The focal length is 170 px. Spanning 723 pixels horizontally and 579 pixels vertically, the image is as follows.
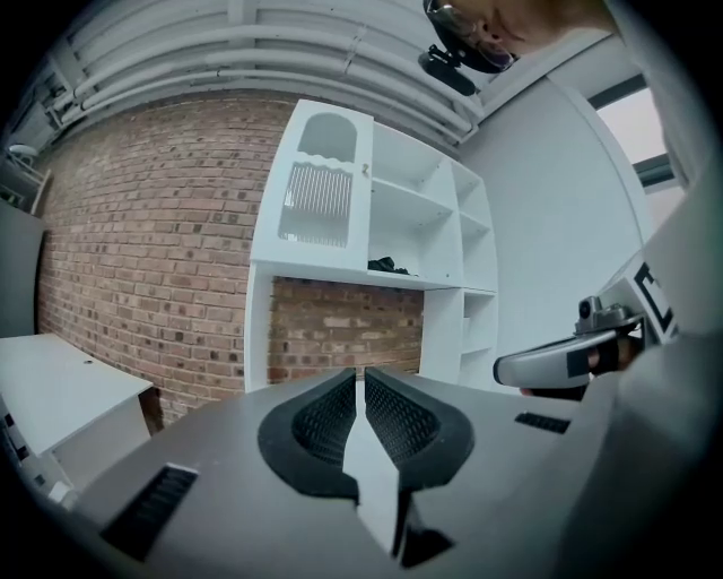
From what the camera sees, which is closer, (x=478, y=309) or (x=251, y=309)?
(x=251, y=309)

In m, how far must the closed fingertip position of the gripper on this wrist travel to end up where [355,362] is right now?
0.73

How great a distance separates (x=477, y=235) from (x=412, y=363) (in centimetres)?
78.8

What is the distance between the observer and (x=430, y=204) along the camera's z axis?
0.61m

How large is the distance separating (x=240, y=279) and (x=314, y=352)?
1.451ft

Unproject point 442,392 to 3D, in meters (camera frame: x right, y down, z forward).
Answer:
(0.037, 0.048, 0.065)

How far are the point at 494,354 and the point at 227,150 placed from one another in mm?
1686

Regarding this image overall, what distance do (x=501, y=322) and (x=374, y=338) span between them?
2.710 feet

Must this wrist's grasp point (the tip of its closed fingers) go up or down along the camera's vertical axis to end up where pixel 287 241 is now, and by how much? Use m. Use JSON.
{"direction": "up", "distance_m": 0.166}

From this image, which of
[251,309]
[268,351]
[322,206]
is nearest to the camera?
[251,309]

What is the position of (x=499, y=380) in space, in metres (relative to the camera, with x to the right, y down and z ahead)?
(0.113, 0.076, 0.105)

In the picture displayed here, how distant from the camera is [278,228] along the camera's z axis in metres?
0.39

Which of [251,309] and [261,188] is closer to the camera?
[251,309]

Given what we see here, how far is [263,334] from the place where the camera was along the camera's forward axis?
1.718 ft

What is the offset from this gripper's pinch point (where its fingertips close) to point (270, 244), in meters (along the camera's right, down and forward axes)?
(-0.227, -0.156, 0.272)

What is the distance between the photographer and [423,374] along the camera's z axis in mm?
757

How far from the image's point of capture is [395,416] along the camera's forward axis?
0.233 feet

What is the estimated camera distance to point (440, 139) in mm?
1189

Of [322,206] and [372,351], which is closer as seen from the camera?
[322,206]

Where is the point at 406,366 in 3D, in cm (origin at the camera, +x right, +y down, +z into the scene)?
(24.9, 43.8, 86.5)

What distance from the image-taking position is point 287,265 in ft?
1.39

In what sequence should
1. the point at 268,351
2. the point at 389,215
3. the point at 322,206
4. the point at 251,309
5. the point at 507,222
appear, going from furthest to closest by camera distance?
the point at 507,222, the point at 389,215, the point at 268,351, the point at 322,206, the point at 251,309

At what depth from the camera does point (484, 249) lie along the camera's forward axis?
77.1 centimetres

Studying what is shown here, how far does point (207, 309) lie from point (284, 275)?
0.37m

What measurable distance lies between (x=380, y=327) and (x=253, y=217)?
780 mm

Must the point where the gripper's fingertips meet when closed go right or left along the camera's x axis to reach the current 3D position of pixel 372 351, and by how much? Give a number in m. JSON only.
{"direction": "right", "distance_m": 0.050}

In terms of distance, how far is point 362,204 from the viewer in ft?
1.54
